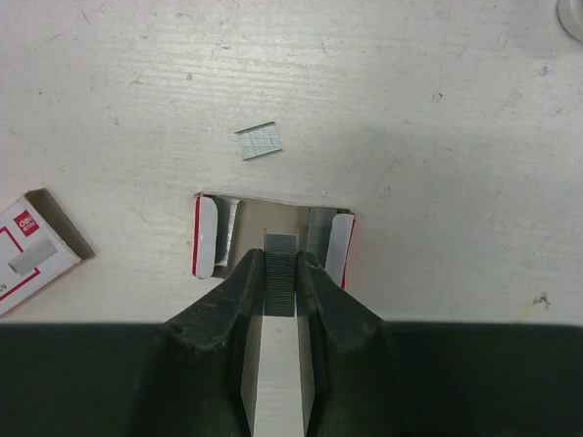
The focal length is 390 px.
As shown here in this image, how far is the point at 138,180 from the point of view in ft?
0.579

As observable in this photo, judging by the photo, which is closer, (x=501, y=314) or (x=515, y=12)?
(x=515, y=12)

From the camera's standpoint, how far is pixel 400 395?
0.101 ft

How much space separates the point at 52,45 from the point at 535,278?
239 mm

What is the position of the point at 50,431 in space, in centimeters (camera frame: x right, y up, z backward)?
(-1.8, -1.6, -2.8)

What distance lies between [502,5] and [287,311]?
0.482ft

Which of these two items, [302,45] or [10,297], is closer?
[302,45]

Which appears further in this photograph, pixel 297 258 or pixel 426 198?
pixel 426 198

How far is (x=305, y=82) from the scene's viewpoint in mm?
162

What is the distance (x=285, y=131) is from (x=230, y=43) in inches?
1.70

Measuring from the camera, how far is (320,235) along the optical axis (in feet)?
0.565

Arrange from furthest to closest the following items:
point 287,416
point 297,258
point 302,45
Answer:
1. point 287,416
2. point 302,45
3. point 297,258

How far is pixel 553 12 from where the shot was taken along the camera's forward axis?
149 mm

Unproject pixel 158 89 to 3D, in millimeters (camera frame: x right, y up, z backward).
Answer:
(-58, 56, -166)

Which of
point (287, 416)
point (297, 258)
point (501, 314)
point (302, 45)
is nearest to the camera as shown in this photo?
point (297, 258)

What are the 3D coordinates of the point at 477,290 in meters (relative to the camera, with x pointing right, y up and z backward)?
(0.086, -0.033, -0.178)

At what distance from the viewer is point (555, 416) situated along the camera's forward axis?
0.029 m

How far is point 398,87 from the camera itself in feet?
0.524

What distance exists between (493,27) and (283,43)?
3.32 inches

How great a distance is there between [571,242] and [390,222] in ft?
0.263

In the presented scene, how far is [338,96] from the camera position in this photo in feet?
0.532

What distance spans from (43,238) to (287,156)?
0.385ft

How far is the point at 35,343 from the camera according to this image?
0.032 meters
